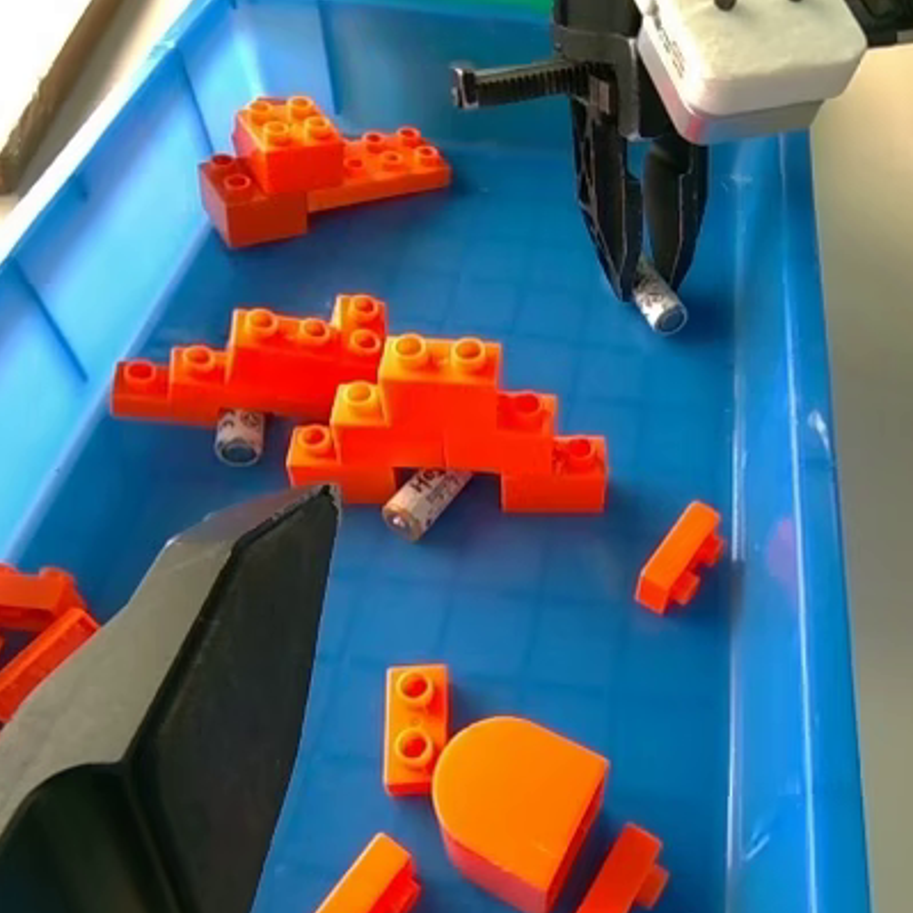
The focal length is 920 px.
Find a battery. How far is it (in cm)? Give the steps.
Pixel: (422, 499)
Edge pixels: (394, 529), (450, 472)
Apparent size = √((450 − 394)² + (529 − 472)²) = 80 px
True size ≈ 2.1 cm
Distance from the camera = focal length × true size ÷ apparent size = 920 × 2.1 ÷ 80 = 24.1 cm
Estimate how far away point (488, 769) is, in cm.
18.0
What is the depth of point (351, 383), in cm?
23.5
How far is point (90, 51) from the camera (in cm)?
39.8
